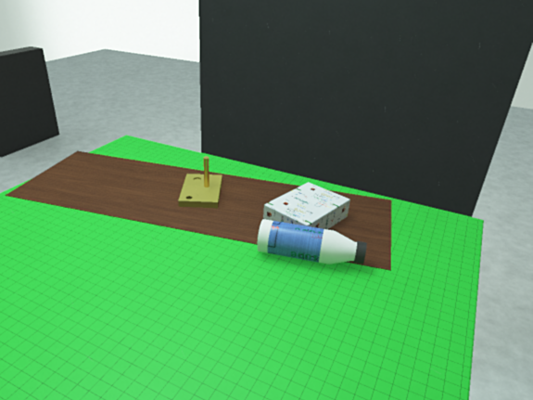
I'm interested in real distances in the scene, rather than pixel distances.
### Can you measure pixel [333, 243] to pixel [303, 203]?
12 cm

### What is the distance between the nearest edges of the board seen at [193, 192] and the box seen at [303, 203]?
9 cm

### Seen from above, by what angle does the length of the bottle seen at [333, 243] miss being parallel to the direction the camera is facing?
79°

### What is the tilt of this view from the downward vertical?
61°

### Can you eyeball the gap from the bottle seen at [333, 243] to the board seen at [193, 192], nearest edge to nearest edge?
12 cm

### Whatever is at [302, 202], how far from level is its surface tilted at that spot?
0°

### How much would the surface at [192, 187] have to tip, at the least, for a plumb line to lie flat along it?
90°

